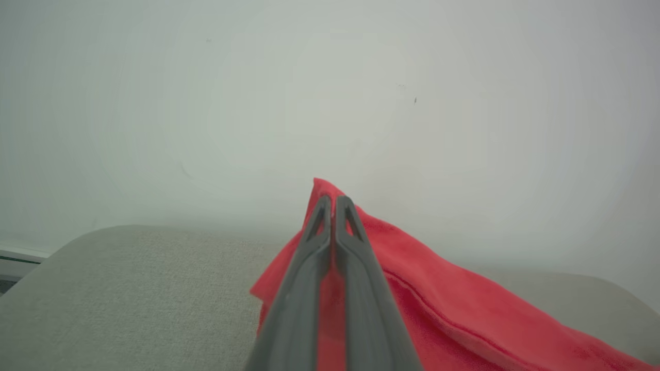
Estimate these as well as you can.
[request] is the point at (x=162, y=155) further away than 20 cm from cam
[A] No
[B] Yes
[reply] B
